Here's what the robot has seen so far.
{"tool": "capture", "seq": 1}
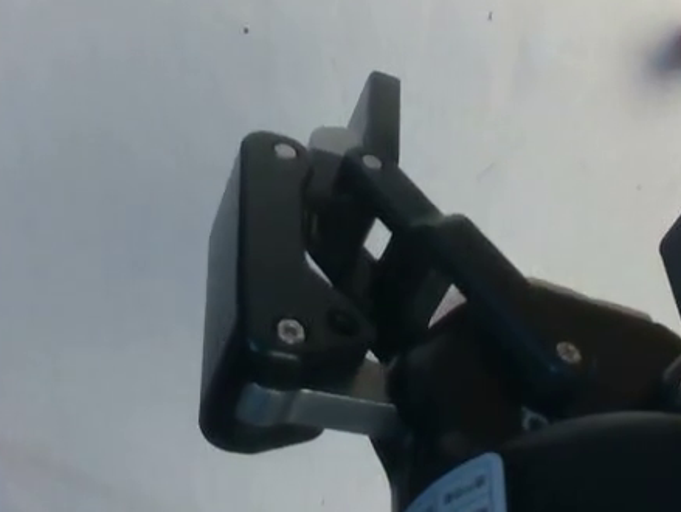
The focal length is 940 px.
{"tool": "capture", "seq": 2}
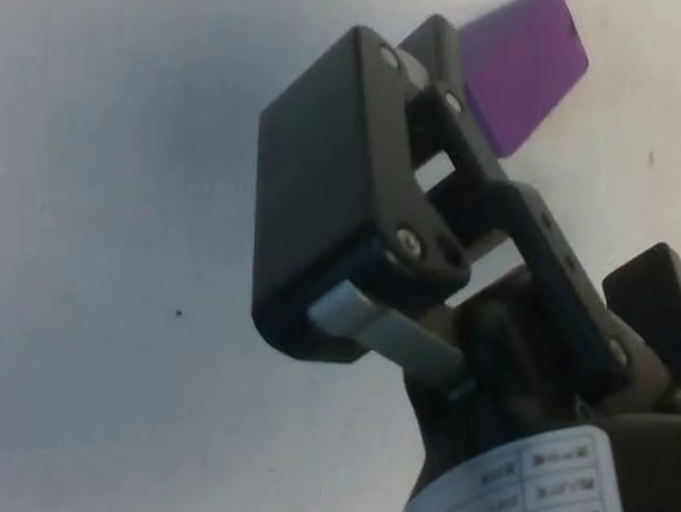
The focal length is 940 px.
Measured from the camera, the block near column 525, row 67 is 9.9 in away.
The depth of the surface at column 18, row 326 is 13.3 in.
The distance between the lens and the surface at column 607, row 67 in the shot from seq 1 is 17.6 in.
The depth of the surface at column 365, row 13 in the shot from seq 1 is 17.3 in.
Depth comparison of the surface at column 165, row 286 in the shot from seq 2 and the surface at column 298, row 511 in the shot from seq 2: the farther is the surface at column 298, row 511 in the shot from seq 2.
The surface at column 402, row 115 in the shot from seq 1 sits 18.5 in from the camera.
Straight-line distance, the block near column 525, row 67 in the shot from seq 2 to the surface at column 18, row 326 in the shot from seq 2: 7.8 in.
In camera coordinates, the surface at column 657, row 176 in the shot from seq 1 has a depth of 18.9 in.
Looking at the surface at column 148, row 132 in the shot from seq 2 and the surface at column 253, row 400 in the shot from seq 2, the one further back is the surface at column 253, row 400 in the shot from seq 2.
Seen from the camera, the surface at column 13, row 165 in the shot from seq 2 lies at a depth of 11.7 in.
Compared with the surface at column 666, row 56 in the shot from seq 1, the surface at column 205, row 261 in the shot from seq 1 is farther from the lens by 3.7 in.
